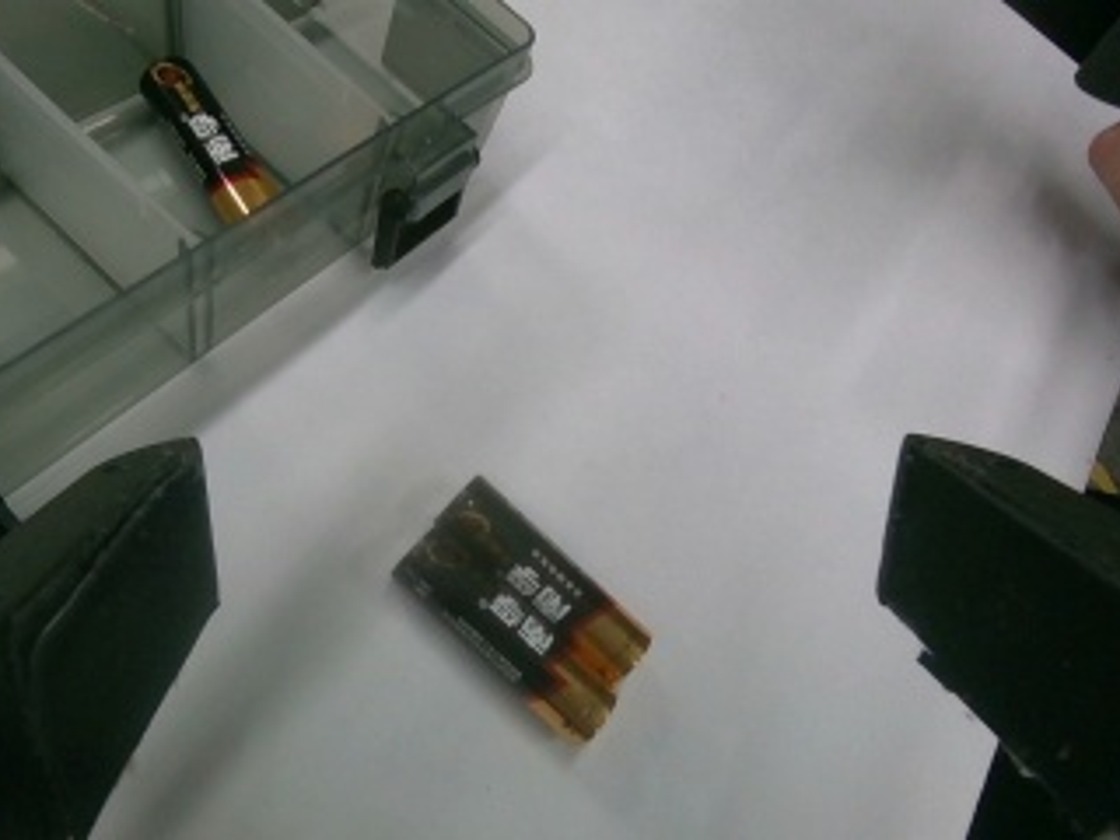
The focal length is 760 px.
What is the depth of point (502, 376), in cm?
18.3
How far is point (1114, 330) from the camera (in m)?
0.274
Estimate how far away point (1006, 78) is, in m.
0.321
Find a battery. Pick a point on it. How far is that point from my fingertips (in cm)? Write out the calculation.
Where the fingertips would meet: at (537, 470), depth ~ 11.4 cm
Battery: at (484, 568), depth ~ 14.9 cm
Ahead = object depth - fingertip depth = 14.9 - 11.4 = 3.5 cm
Right of the fingertips ~ -0.7 cm
Down from the fingertips ~ 2.2 cm
Distance = sqrt(ahead**2 + right**2 + down**2) = sqrt(3.5**2 + (-0.7)**2 + 2.2**2) = 4.2 cm
